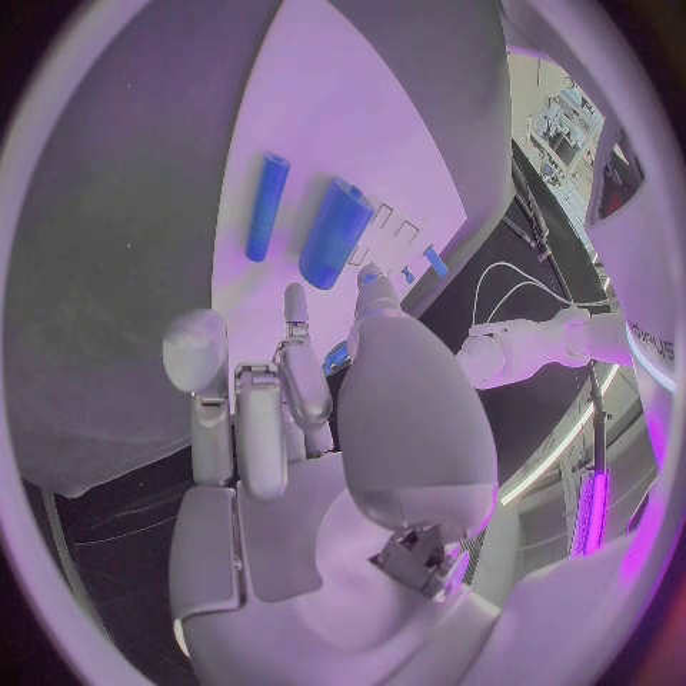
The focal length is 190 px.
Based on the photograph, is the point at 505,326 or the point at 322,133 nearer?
the point at 322,133

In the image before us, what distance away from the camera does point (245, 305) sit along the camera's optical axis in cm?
15.2

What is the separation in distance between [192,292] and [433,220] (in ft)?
0.927

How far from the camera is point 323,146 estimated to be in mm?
92

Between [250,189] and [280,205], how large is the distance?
0.074 ft

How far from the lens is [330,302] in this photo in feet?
0.775

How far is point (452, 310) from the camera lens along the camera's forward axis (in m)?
0.700

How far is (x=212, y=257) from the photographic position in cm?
10.5

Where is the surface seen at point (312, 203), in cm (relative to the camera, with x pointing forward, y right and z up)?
(11.9, -1.6, 7.6)

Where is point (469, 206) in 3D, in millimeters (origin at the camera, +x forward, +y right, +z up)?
(262, 237, 193)

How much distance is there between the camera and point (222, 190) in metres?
0.080

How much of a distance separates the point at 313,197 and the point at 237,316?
10.1 cm

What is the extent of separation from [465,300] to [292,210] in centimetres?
76.7

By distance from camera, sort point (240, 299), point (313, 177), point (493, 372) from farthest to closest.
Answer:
point (493, 372)
point (240, 299)
point (313, 177)

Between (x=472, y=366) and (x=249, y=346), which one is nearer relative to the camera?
(x=249, y=346)

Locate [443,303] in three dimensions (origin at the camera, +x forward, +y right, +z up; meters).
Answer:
(0.717, 0.443, 0.127)

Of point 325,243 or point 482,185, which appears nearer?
point 325,243

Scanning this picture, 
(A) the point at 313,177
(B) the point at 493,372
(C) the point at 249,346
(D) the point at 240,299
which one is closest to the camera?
(A) the point at 313,177

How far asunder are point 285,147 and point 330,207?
0.040 m

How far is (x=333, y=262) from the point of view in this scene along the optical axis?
0.130 m

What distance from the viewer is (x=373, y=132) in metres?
0.098

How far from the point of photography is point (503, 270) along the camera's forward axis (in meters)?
0.534

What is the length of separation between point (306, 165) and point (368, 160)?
0.048m
